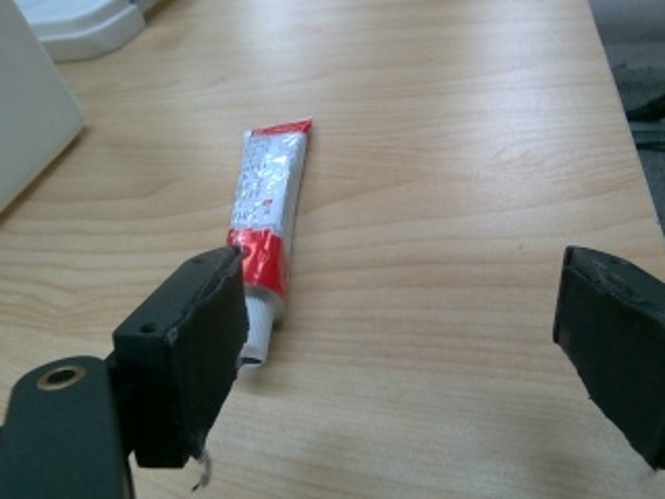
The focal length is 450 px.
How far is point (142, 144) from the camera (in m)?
0.24
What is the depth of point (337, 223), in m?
0.17
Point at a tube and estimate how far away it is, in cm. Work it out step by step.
Location: (269, 208)
Endpoints: (227, 235), (291, 244)
Size in the image = sqrt((291 - 227)**2 + (244 - 235)**2) = 65 px
True size ~ 2.2 cm
Depth = focal length * true size / size in the image = 450 * 2.2 / 65 = 15.2 cm
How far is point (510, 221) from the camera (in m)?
0.16
